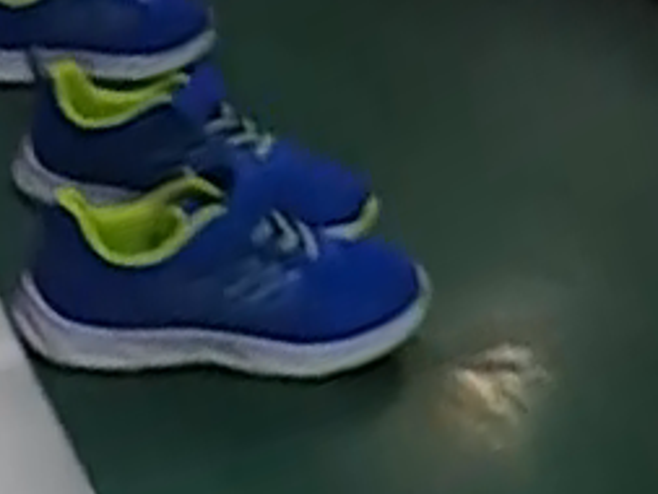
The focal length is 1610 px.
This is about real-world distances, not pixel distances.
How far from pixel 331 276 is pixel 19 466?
240mm

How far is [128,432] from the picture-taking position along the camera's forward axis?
82.2cm

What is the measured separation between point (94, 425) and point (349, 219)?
0.739 feet

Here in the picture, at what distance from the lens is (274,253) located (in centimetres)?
83.2

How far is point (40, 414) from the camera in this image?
0.683m

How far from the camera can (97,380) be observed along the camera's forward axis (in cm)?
81.3

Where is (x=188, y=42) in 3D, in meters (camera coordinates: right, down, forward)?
(-0.107, -0.155, 1.225)

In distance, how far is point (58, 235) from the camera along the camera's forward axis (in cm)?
81.9

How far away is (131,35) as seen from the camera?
1.173 m

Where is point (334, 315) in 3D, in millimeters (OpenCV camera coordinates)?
(3, 36, 842)

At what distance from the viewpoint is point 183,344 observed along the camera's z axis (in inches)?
31.94

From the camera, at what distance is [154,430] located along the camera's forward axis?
824 millimetres

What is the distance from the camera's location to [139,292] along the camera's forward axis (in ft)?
2.651

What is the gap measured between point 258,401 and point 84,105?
0.879ft

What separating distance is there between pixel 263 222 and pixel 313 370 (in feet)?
0.266

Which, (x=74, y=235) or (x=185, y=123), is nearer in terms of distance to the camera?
(x=74, y=235)

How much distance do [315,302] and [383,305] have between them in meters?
0.038

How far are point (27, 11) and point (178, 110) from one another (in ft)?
0.867

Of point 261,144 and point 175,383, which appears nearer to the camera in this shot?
point 175,383

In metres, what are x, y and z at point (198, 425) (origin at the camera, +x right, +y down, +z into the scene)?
(-0.067, 0.092, 0.827)

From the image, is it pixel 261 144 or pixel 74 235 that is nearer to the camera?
pixel 74 235
